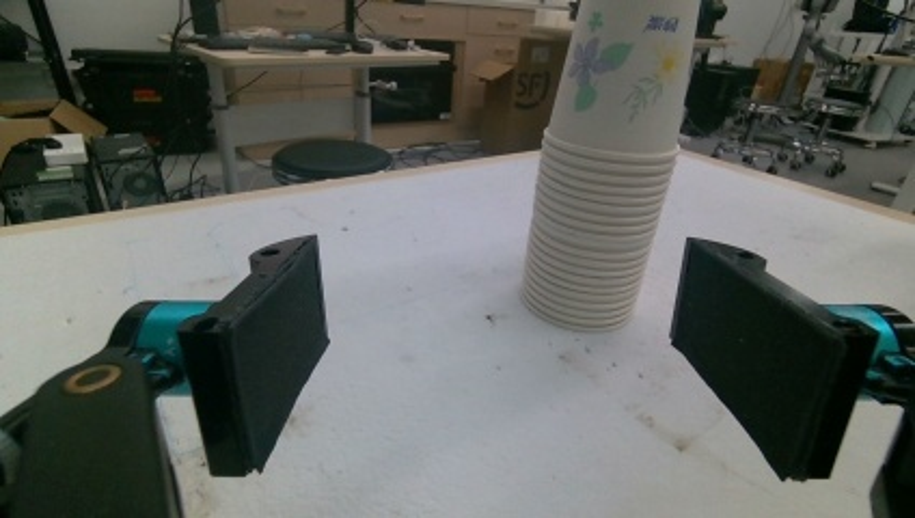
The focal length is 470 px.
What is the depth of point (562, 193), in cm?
24.8
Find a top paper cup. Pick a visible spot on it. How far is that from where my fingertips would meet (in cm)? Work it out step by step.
Where the fingertips would meet: at (497, 289), depth ≈ 11.4 cm
Top paper cup: at (618, 108), depth ≈ 22.1 cm
Ahead = object depth - fingertip depth = 22.1 - 11.4 = 10.7 cm
Right of the fingertips ≈ 6.6 cm
Down from the fingertips ≈ -7.8 cm
Total distance = √(ahead² + right² + down²) = √(10.7² + 6.6² + (-7.8)²) = 14.8 cm
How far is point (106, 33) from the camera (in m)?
2.161
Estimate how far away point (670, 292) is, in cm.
32.4
